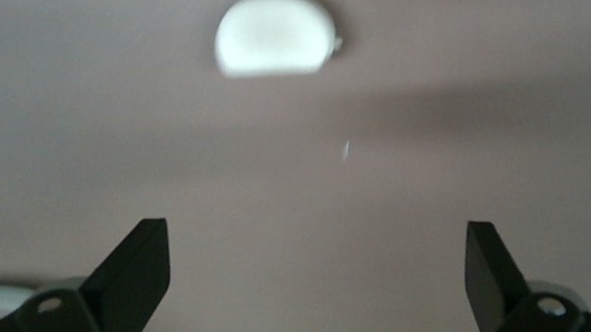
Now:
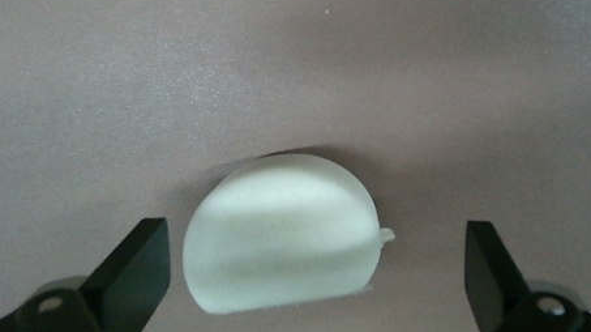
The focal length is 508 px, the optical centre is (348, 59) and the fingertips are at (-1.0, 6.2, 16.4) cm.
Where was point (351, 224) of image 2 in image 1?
[314, 33]
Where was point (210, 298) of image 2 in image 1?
[228, 59]
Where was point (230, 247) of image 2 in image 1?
[242, 37]
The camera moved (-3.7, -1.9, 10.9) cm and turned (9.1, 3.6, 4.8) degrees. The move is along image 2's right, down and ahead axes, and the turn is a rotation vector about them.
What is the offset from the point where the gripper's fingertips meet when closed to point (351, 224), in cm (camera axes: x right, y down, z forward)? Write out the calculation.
Same point in image 1: (314, 33)
Lens distortion: small
With the camera's turn undone = (314, 33) rotated by (-9.1, -3.6, -4.8) degrees = (283, 118)
Disparity in y = 118 - 224 = -106 px
Pixels from centre = 118 - 59 = 59 px
Depth = (focal length * move down - pixels from centre * move ahead) / disparity = (508 * (-1.9) - 59 * 10.9) / (-106) = (-965.2 - 643.1) / (-106) = -1608.3 / (-106) = 15.2 cm
Right of the camera = (x - centre x) * depth / focal length = (351 - 348) * 15.2 / 508 = 0.1 cm
Down from the camera = (y - centre y) * depth / focal length = (224 - 59) * 15.2 / 508 = 4.9 cm
From the fingertips = (right, down, depth) - fingertips = (0.1, 4.9, 15.2) - (-1.0, 6.2, 16.4) = (1.1, -1.3, -1.2) cm
If I closed now, would that point be between the fingertips? maybe
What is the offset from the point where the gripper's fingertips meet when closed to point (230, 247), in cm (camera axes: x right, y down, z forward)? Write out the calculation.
Same point in image 1: (242, 37)
Lens distortion: small
With the camera's turn undone = (242, 37) rotated by (-9.1, -3.6, -4.8) degrees = (209, 129)
Disparity in y = 129 - 247 = -118 px
Pixels from centre = 129 - 59 = 70 px
Depth = (focal length * move down - pixels from centre * move ahead) / disparity = (508 * (-1.9) - 70 * 10.9) / (-118) = (-965.2 - 763) / (-118) = -1728.2 / (-118) = 14.6 cm
Right of the camera = (x - centre x) * depth / focal length = (230 - 348) * 14.6 / 508 = -3.4 cm
Down from the camera = (y - centre y) * depth / focal length = (247 - 59) * 14.6 / 508 = 5.4 cm
From the fingertips = (right, down, depth) - fingertips = (-3.4, 5.4, 14.6) - (-1.0, 6.2, 16.4) = (-2.4, -0.8, -1.8) cm
If I closed now, would that point be between the fingertips? maybe
